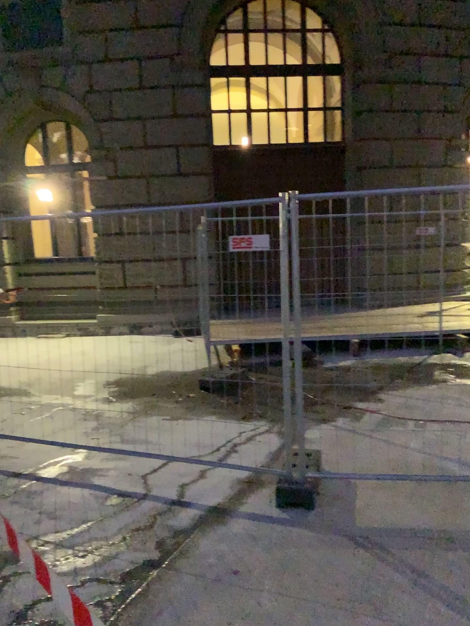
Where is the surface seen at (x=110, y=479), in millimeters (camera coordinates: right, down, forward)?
(-887, 1243, 3729)

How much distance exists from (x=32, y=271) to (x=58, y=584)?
2353 millimetres

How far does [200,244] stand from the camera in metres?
3.47

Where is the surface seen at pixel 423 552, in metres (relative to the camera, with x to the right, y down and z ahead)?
(0.99, 1.29, 2.72)

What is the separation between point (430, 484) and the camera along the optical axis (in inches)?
135

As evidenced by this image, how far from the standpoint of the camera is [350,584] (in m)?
2.50

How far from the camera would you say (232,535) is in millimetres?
2963

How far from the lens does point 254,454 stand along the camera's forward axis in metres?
4.09

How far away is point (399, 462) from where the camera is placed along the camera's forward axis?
3.78 m

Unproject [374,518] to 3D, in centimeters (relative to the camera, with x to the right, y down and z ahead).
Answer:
(83, 125, 307)

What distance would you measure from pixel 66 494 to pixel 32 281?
164 centimetres

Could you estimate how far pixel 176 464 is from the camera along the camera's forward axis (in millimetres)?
3977

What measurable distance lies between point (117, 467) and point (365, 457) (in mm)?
1856

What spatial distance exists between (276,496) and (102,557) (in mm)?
1149

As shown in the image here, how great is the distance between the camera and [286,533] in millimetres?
2965

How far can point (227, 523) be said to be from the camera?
10.2 feet
